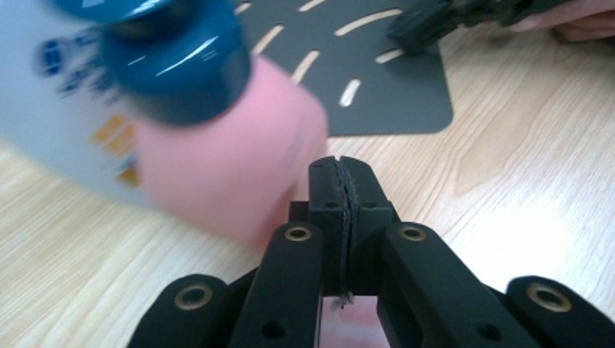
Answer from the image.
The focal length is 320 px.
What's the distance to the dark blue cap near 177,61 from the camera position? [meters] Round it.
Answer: 0.10 m
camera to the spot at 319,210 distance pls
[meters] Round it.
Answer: 0.08 m
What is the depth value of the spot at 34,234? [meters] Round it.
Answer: 0.20 m
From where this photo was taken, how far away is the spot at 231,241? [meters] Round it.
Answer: 0.19 m
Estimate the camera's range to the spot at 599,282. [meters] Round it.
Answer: 0.16 m
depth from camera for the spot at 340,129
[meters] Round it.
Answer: 0.21 m
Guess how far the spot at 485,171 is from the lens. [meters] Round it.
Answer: 0.19 m
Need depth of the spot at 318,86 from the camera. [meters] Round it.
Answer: 0.22 m
